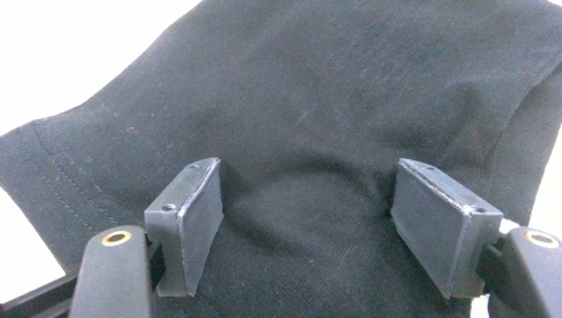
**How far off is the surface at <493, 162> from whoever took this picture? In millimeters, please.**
Roughly 119 millimeters

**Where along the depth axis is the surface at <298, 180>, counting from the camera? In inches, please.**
Roughly 4.5 inches

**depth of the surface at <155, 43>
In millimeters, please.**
Roughly 164 millimeters

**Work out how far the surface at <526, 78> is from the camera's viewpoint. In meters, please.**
Roughly 0.129 meters

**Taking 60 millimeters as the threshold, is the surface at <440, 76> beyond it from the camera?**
Yep

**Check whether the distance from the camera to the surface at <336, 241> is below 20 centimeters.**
Yep

